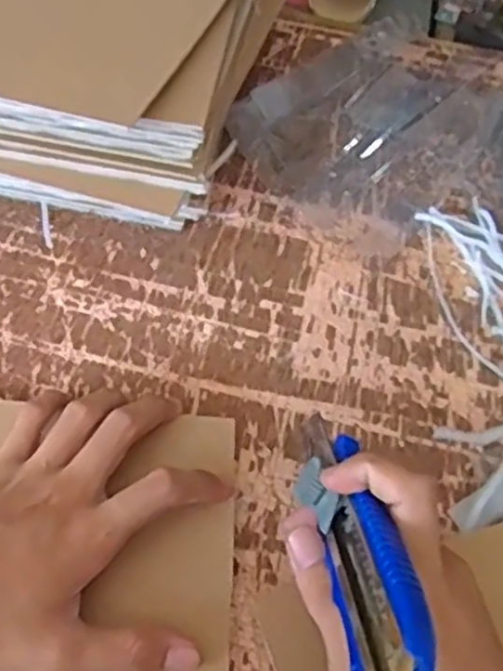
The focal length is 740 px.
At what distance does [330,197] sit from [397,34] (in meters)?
0.261

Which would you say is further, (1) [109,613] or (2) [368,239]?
(2) [368,239]

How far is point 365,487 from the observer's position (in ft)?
0.989

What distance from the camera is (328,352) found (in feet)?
1.479

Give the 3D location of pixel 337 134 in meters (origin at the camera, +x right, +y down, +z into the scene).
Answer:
(0.069, -0.162, 0.592)

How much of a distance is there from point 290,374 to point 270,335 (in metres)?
0.030

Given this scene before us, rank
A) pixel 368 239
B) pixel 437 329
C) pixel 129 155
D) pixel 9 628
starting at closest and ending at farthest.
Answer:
pixel 9 628 → pixel 129 155 → pixel 437 329 → pixel 368 239

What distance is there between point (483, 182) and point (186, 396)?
0.314m

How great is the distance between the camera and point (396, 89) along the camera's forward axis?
0.654 metres

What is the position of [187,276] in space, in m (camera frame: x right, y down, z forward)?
(-0.041, -0.038, 0.474)

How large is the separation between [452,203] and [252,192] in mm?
151

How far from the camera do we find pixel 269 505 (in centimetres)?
38.3

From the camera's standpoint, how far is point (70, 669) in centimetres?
30.3

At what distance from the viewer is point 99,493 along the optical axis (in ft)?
1.125

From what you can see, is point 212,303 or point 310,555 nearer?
point 310,555

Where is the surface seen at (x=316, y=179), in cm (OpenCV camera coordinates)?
(4.9, -11.7, 55.4)

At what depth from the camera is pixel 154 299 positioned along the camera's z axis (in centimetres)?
46.0

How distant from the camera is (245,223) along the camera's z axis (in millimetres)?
515

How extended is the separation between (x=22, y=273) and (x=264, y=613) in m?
0.249

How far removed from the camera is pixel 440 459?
0.415 m

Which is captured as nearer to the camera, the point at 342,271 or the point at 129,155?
the point at 129,155

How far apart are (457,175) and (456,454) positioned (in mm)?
260

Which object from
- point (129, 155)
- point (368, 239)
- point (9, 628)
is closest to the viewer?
point (9, 628)
